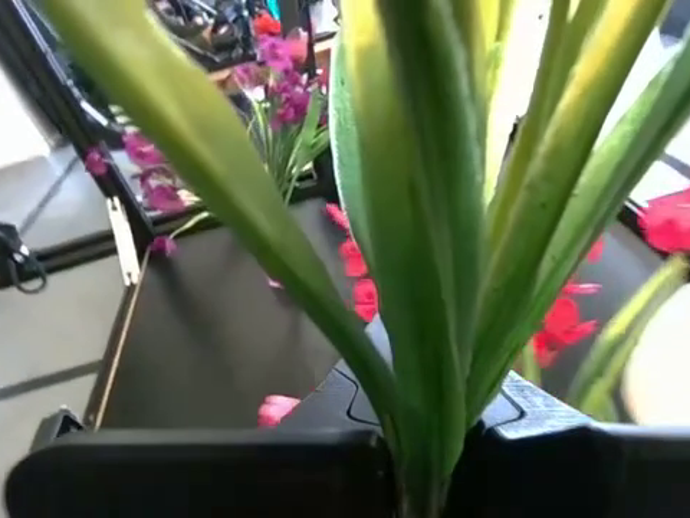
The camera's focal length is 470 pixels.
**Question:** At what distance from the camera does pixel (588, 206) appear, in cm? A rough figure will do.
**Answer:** Roughly 7 cm from the viewpoint.

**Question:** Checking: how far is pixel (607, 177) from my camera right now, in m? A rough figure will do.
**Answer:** Its depth is about 0.07 m.

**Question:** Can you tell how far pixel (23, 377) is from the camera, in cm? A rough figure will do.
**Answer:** That's 195 cm.

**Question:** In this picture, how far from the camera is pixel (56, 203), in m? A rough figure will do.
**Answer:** I'd estimate 3.22 m.

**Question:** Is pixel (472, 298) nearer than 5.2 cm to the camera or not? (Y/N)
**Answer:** N

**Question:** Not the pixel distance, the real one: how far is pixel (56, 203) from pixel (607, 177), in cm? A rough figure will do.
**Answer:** 373 cm

